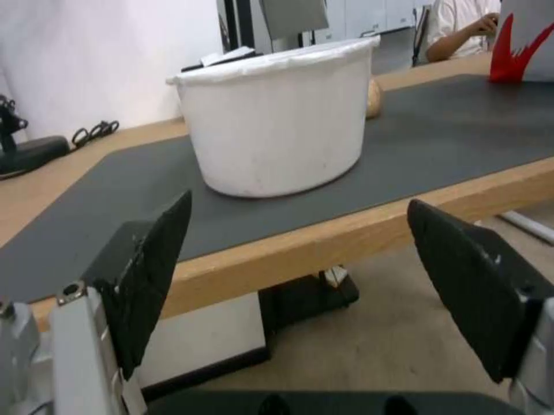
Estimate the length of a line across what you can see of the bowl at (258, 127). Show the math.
Physical size ≈ 18.1 cm
Edge pixels: (191, 140), (366, 108)
Size in pixels = √((366 - 191)² + (140 - 108)²) = 178 px
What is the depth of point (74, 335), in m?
0.067
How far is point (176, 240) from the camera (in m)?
0.115
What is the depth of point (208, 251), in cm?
23.0
